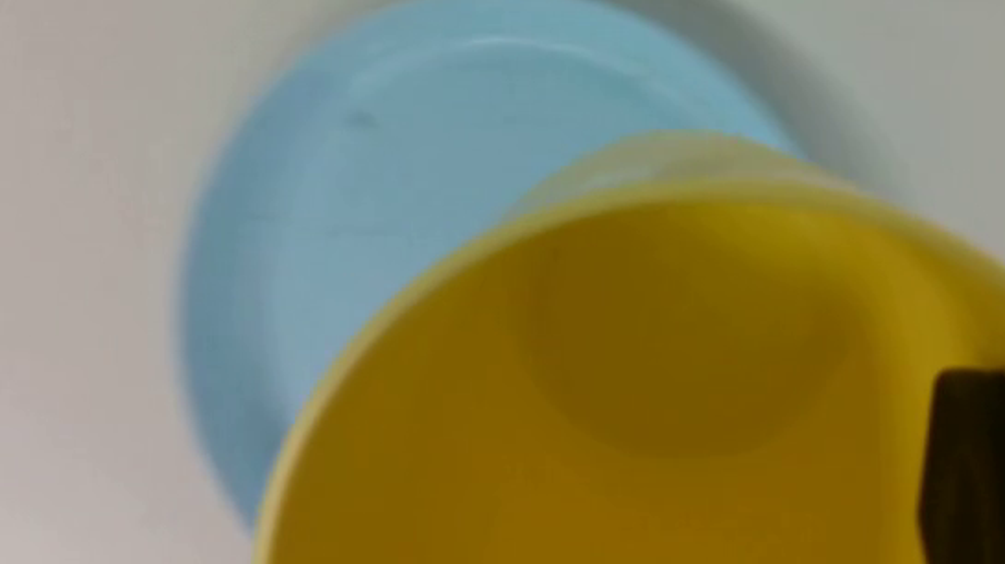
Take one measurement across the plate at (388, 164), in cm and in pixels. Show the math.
Actual span ≈ 16.9 cm
Edges: (182, 350), (666, 29)
Apparent span = √((666 - 182)² + (350 - 29)²) = 581 px
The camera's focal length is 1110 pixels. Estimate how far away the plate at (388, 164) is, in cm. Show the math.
Distance from the camera = focal length · actual span / apparent span = 1110 · 16.9 / 581 = 32.3 cm
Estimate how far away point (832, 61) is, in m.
0.324
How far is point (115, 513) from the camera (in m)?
0.334
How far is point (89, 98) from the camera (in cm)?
34.4
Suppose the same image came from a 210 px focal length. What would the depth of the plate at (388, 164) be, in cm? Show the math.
Distance from the camera = focal length · actual span / apparent span = 210 · 16.9 / 581 = 6.1 cm
